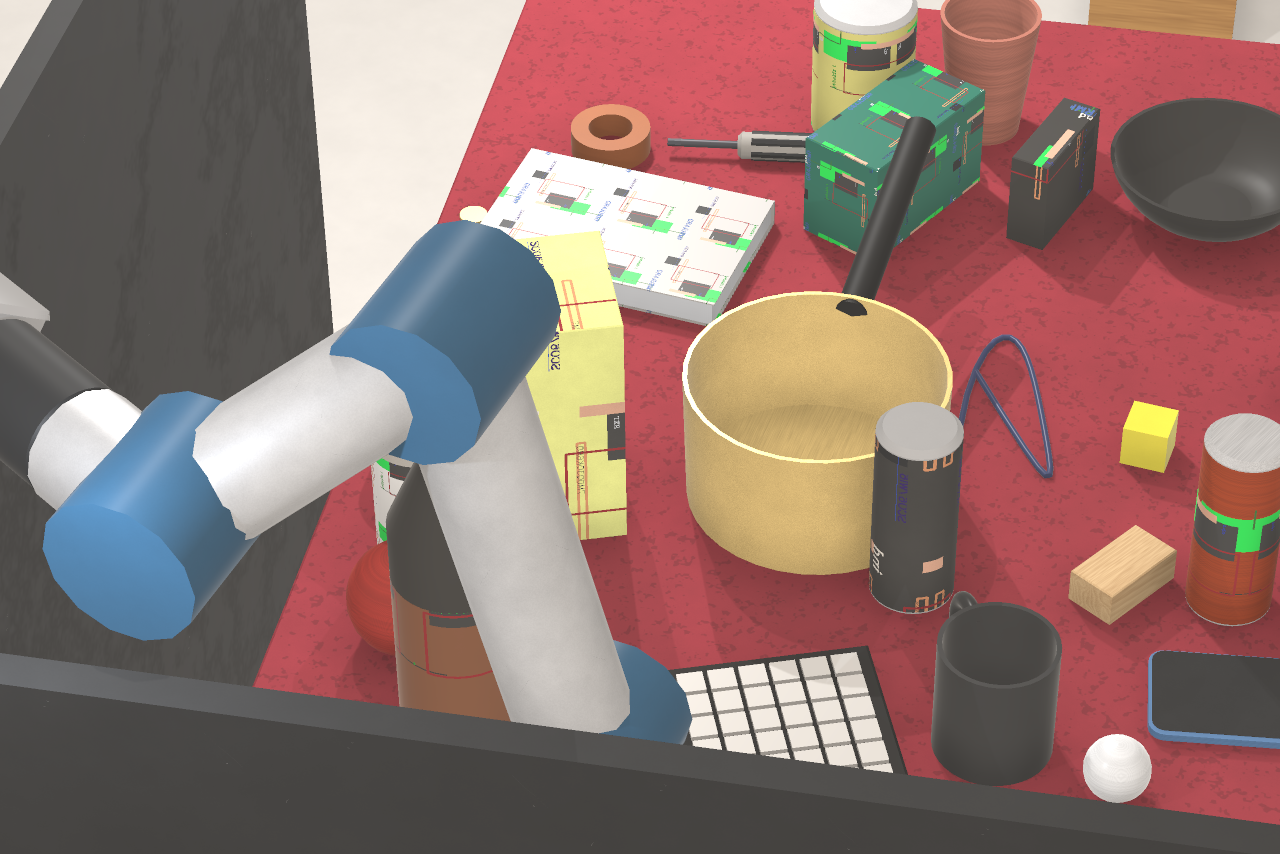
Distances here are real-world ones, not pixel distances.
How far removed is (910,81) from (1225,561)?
1.655 feet

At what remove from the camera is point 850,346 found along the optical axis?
2.294 metres

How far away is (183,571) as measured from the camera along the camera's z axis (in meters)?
1.671

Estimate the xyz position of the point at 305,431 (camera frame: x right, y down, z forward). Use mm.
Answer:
(-162, 2, 1701)

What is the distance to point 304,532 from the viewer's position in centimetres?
302.2

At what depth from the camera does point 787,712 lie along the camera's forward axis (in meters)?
2.093

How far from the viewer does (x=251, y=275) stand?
9.047 ft

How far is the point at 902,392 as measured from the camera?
2.290 m

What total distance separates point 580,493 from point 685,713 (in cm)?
33.8

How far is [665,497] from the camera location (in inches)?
89.23

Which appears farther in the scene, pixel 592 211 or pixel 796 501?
pixel 592 211

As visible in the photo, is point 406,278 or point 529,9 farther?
point 529,9

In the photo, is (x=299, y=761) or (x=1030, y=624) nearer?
(x=299, y=761)

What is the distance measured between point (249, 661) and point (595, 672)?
1.105 m

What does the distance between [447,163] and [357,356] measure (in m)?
2.132

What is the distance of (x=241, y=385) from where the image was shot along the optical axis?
108.93 inches

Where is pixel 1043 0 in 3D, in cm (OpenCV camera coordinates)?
(46.5, -49.2, 405.4)

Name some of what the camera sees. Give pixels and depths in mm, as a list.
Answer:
- coin [473, 214]: 2497 mm
- bowl [1202, 167]: 2522 mm
